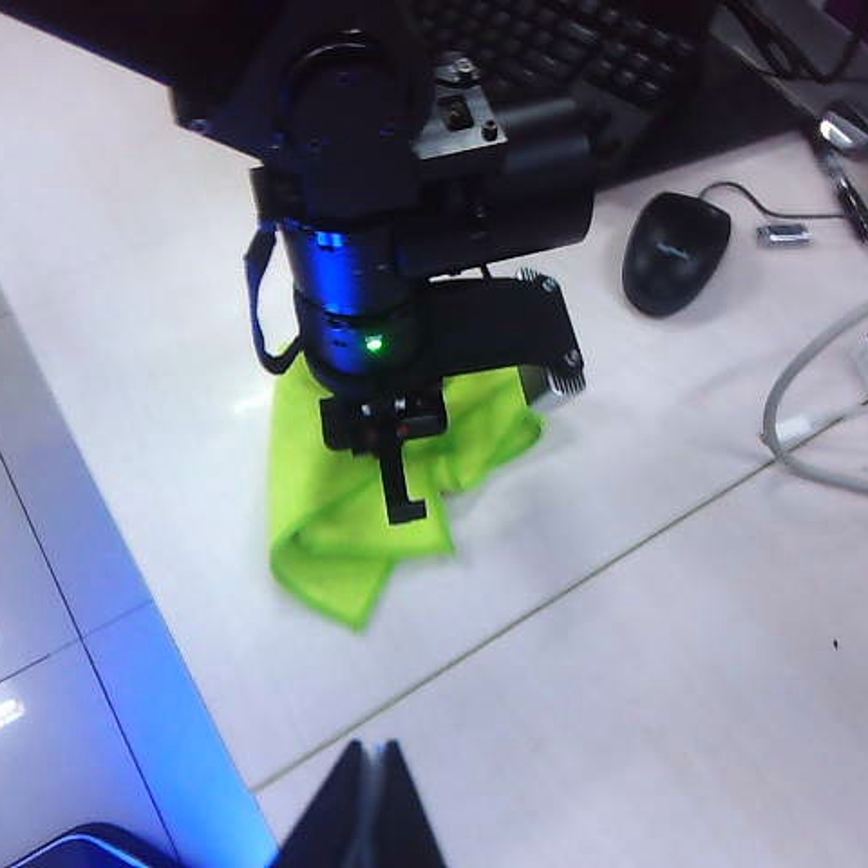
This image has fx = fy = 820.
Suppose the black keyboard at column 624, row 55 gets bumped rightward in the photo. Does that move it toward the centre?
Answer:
No
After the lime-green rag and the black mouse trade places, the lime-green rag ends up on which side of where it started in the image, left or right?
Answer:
Right
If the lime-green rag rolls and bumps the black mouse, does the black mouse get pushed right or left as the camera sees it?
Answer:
Right
